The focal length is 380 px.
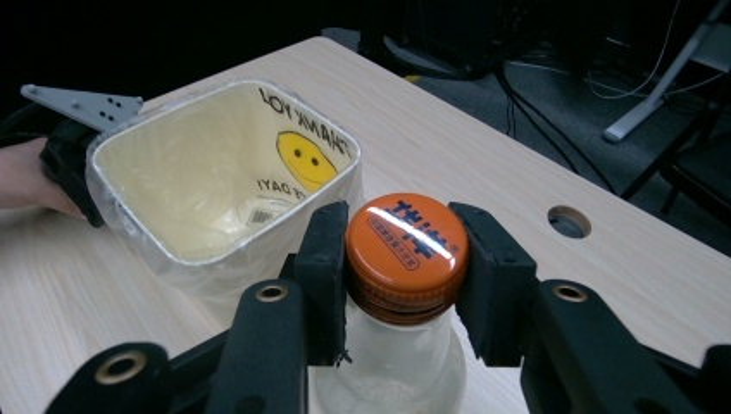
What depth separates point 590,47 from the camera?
1559 millimetres

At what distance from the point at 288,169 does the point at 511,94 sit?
5.351ft

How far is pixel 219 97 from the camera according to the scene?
0.34 meters

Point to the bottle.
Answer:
(397, 363)

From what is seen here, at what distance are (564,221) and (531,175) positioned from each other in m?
0.07

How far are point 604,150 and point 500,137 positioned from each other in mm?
1247

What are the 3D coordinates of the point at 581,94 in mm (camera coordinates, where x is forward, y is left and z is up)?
(1776, -1035, 537)

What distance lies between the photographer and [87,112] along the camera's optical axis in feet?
1.05

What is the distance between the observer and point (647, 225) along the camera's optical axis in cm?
43.7

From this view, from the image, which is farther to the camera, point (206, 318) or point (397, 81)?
point (397, 81)

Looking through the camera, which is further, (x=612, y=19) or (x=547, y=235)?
(x=612, y=19)

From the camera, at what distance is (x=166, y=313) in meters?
0.34

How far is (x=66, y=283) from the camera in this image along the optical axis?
14.13 inches

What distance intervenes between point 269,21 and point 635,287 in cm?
145.9

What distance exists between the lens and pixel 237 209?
0.40 meters

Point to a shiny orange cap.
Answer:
(409, 247)

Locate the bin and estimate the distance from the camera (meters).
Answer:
(218, 183), 0.376 meters

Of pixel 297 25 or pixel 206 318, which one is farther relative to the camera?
pixel 297 25

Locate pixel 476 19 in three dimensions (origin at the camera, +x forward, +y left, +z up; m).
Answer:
(1.639, -0.491, 0.821)

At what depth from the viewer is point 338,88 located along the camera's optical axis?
1.961 ft
